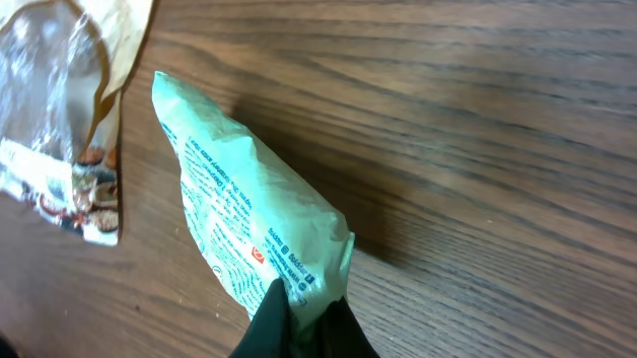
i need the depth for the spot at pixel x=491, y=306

13.3 centimetres

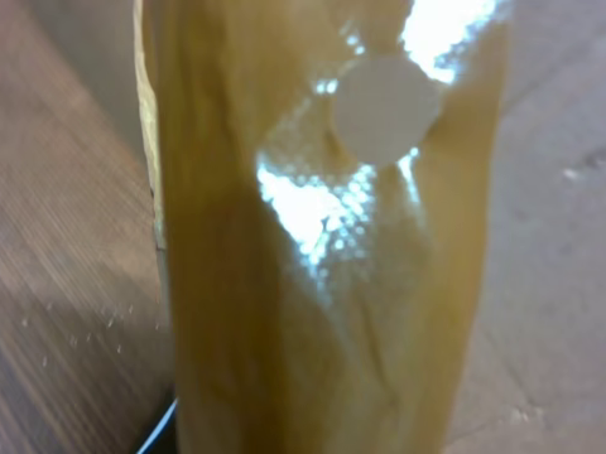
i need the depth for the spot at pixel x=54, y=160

28.6 centimetres

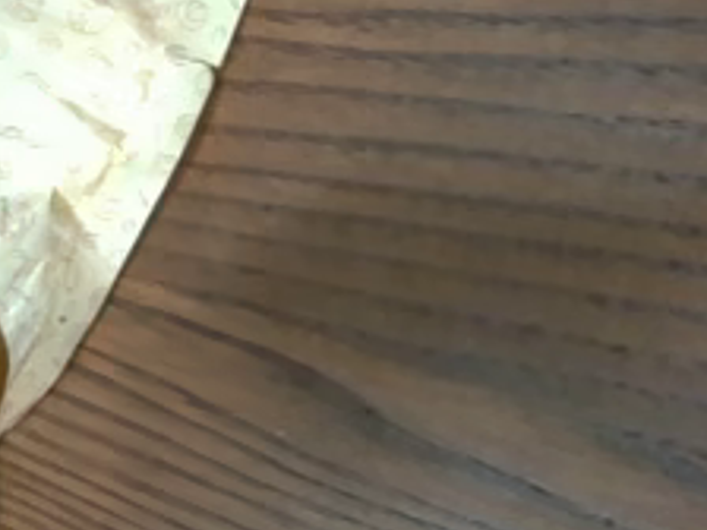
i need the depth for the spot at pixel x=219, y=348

19.1 centimetres

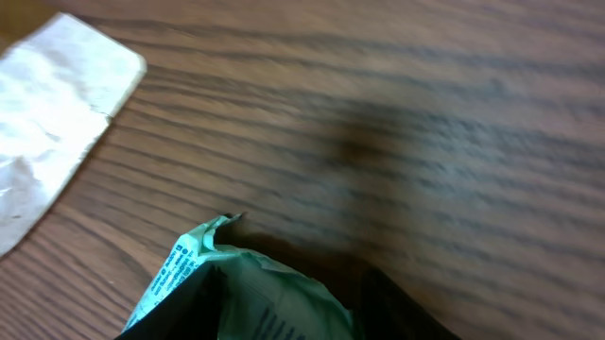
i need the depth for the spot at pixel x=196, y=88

11.9 centimetres

